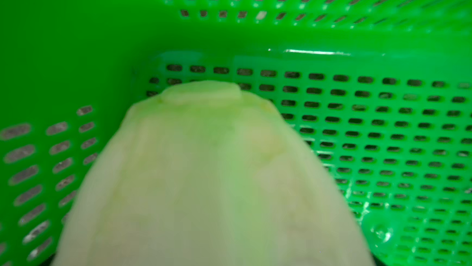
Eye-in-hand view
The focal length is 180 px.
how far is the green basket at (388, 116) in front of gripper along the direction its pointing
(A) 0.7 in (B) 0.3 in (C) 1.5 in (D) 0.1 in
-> (A) 0.7 in
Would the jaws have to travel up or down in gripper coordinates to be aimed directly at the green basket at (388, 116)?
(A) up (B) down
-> (A) up
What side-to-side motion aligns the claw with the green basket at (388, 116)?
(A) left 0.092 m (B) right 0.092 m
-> (B) right 0.092 m
